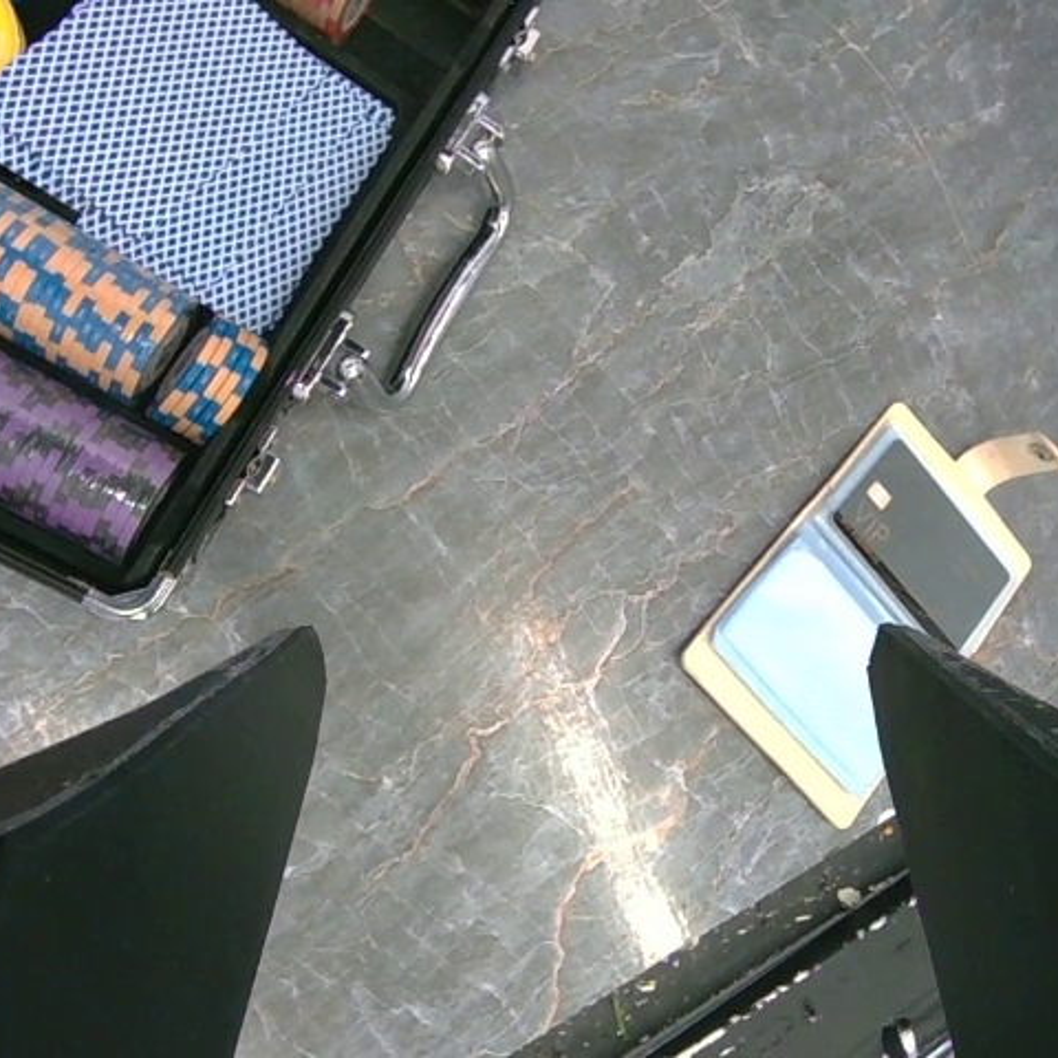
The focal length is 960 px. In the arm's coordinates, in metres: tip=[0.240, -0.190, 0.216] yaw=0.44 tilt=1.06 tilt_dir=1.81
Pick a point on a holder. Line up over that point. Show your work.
Holder: pixel (807, 649)
Going straight down, the gripper lands at: (404, 663)
Error right in the image ≈ 0.163 m
Error up in the image ≈ 0.006 m
Image right, in the arm's axes = (cos(yaw), sin(yaw)) = (cos(0.44), sin(0.44)) = (0.905, 0.426)
Image up, in the arm's axes = (-sin(yaw), cos(yaw)) = (-0.426, 0.905)
Move = error right × image right + error up × image up = 0.163 × (0.905, 0.426) + 0.006 × (-0.426, 0.905) = (0.145, 0.075) m
New position = tip + move = (0.240, -0.190) + (0.145, 0.075) = (0.385, -0.115) m
Length of the move = √(0.145² + 0.075²) = 0.163 m
Already lined up (within 0.02 m)? 0.163 ≥ 0.02, so no
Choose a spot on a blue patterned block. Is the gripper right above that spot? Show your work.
Blue patterned block: pixel (188, 144)
Going straight down, the gripper lands at: (404, 663)
Error right in the image ≈ -0.079 m
Error up in the image ≈ 0.163 m
Image right, in the arm's axes = (cos(yaw), sin(yaw)) = (cos(0.44), sin(0.44)) = (0.905, 0.426)
Image up, in the arm's axes = (-sin(yaw), cos(yaw)) = (-0.426, 0.905)
Move = error right × image right + error up × image up = -0.079 × (0.905, 0.426) + 0.163 × (-0.426, 0.905) = (-0.141, 0.114) m
New position = tip + move = (0.240, -0.190) + (-0.141, 0.114) = (0.099, -0.076) m
Length of the move = √((-0.141)² + 0.114²) = 0.181 m
Lined up (within 0.02 m)? 0.181 ≥ 0.02, so no
